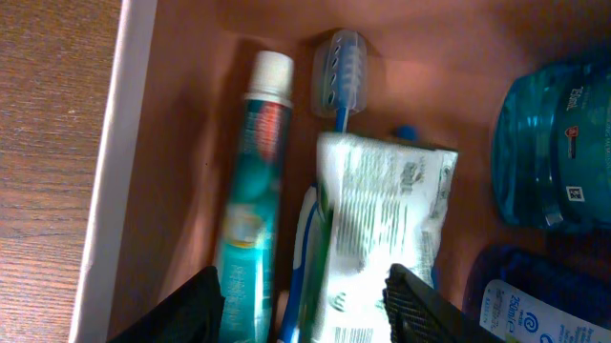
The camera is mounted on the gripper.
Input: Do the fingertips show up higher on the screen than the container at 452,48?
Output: No
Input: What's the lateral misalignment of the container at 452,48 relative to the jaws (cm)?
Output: 6.9 cm right
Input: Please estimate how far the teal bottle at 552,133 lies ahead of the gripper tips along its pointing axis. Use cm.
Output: About 5.6 cm
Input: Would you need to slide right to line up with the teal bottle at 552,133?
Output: Yes
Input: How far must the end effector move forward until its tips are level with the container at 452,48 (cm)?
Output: About 8.5 cm
